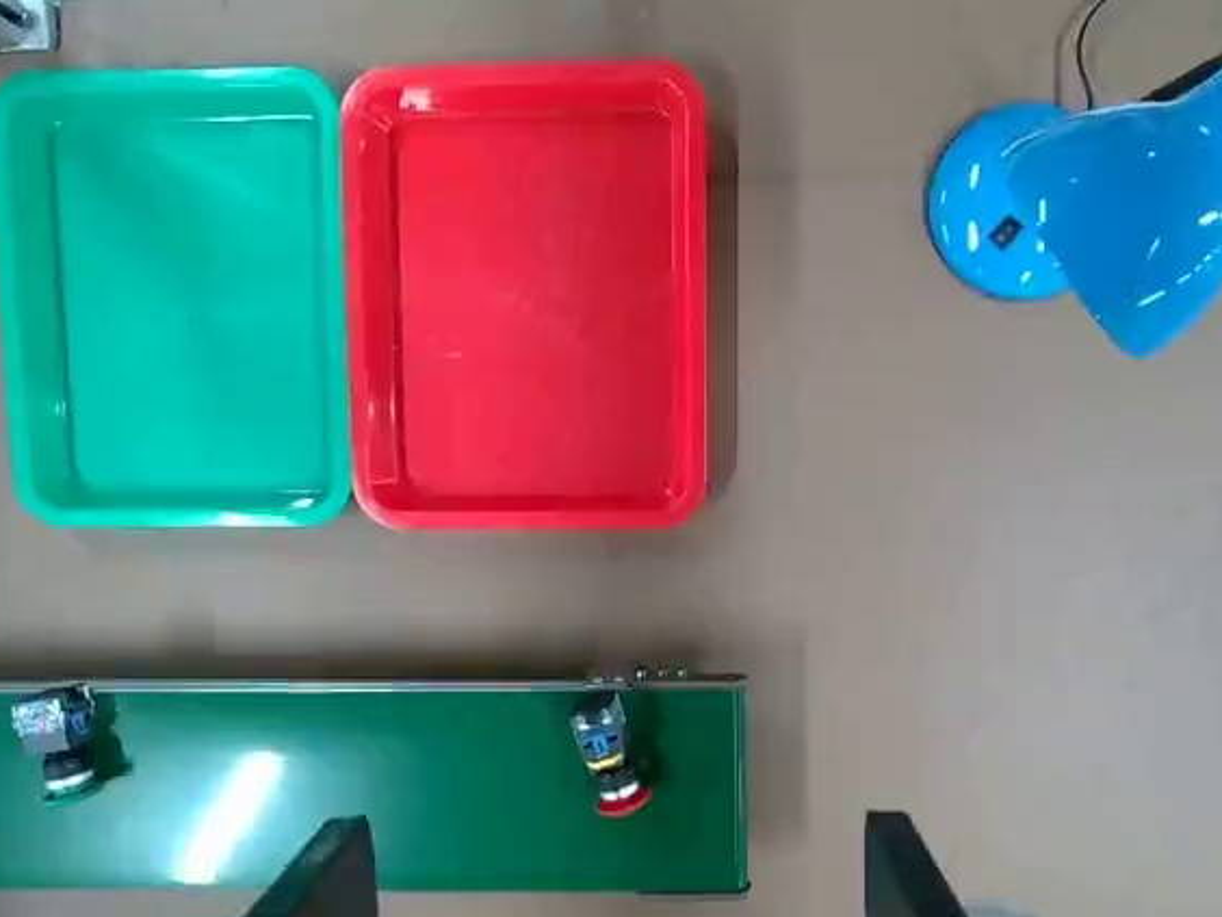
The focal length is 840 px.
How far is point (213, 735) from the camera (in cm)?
60.2
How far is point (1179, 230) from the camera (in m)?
0.325
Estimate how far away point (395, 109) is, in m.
0.613
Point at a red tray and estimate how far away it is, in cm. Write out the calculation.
Location: (527, 200)
Opposite edges: (523, 64), (528, 526)
Apparent size = √((528 − 523)² + (526 − 64)²) = 462 px
Physical size ≈ 32.9 cm
Distance from the camera = focal length × physical size / apparent size = 840 × 32.9 / 462 = 59.8 cm
